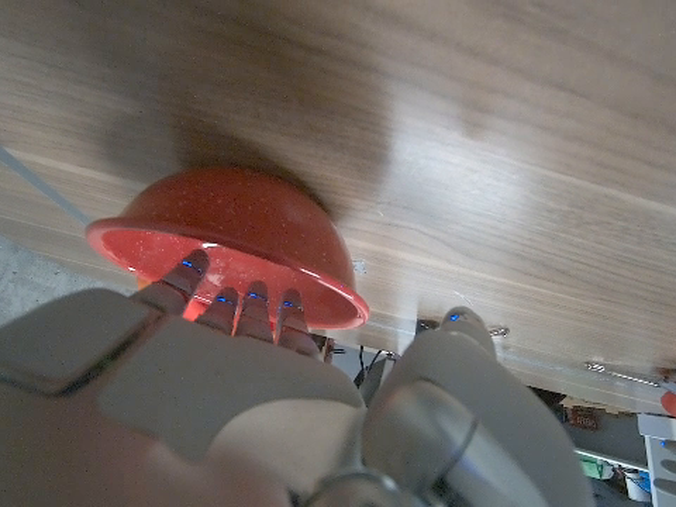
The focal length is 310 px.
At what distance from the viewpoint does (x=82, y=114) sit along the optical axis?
0.496 ft

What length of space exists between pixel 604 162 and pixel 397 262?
0.137 m

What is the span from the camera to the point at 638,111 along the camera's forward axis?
0.104 meters

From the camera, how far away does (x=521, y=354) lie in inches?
17.71

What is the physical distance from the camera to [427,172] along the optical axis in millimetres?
145

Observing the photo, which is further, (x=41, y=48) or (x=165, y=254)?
(x=165, y=254)

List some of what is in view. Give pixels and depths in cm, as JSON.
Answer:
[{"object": "bowl", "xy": [226, 241], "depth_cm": 11.7}]

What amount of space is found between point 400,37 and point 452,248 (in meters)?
0.137

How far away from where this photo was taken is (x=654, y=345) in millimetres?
306

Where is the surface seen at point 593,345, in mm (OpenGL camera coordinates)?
(269, -91, -344)

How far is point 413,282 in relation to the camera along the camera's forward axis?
275 millimetres

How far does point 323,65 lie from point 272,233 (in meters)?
0.059

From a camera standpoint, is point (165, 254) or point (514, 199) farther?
point (165, 254)

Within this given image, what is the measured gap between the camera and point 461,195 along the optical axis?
0.512 ft

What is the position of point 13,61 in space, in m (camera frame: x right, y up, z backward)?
(-0.139, 0.076, -0.128)

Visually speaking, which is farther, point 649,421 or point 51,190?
point 649,421

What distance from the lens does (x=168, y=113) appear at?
140 mm

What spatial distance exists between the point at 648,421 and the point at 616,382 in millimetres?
451
